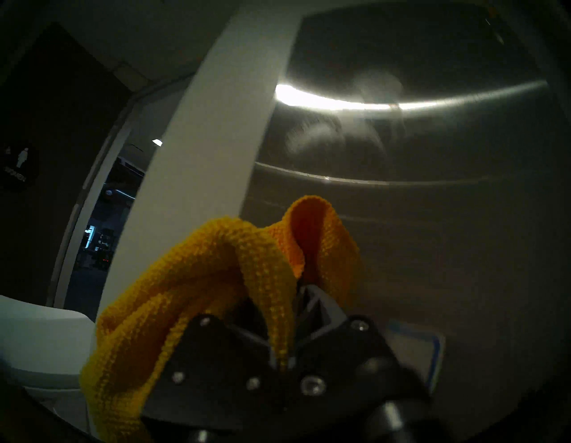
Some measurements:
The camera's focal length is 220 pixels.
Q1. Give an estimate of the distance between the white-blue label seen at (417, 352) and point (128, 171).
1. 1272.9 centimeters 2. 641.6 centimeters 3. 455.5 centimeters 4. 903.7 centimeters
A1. 3. 455.5 centimeters

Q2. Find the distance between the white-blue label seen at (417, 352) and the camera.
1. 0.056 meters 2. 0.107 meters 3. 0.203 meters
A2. 2. 0.107 meters

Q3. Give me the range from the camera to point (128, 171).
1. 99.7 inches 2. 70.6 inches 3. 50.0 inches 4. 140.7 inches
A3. 4. 140.7 inches

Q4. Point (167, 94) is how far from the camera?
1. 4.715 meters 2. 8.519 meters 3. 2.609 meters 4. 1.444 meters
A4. 4. 1.444 meters

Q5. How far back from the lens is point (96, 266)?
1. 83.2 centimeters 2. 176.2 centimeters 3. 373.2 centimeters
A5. 3. 373.2 centimeters

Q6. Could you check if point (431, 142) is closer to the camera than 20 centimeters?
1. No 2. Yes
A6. 2. Yes

